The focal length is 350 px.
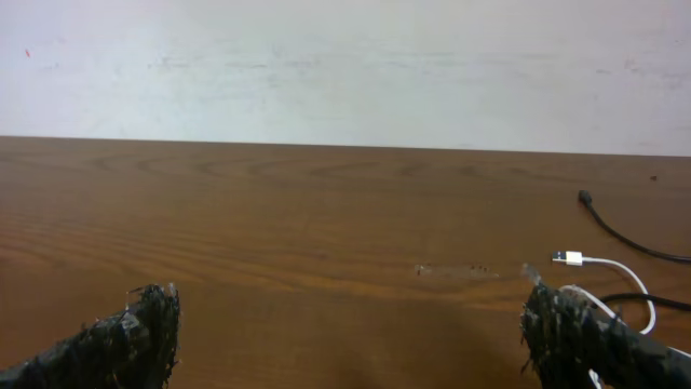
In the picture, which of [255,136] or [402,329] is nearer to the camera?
[402,329]

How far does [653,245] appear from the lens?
37.0cm

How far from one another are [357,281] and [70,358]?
293 mm

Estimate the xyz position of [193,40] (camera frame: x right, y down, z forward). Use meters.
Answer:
(-0.247, -0.253, 0.579)

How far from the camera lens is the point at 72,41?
0.612 meters

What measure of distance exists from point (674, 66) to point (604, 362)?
24.94 inches

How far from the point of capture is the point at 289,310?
31.2 centimetres

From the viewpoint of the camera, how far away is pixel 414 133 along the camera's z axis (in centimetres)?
59.8

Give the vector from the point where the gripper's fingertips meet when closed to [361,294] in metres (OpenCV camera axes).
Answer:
(0.018, 0.059, 0.231)

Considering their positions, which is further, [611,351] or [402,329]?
[402,329]

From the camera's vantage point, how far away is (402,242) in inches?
15.36

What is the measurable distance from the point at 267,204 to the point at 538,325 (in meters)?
0.408

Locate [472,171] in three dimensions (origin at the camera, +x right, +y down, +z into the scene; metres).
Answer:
(0.198, -0.033, 0.532)

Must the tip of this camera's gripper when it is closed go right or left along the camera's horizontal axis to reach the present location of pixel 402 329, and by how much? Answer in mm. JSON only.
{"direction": "right", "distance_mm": 50}

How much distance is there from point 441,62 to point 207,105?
1.340 ft

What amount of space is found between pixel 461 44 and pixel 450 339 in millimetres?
425

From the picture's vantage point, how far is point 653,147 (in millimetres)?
549

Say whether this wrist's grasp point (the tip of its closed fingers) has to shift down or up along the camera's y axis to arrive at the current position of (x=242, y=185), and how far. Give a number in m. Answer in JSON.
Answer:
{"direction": "up", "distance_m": 0.046}

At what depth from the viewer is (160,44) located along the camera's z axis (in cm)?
59.1

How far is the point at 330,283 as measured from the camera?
0.339 m

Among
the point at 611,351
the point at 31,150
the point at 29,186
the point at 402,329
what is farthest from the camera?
the point at 31,150

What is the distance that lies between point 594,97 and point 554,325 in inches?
22.98

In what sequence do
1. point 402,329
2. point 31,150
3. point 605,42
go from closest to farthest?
point 402,329
point 605,42
point 31,150

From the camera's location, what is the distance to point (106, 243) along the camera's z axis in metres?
0.405

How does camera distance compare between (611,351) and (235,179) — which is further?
(235,179)

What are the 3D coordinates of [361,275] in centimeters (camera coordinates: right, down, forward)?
(1.9, 8.2, 34.8)

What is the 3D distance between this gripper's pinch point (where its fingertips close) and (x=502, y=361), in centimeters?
22.7
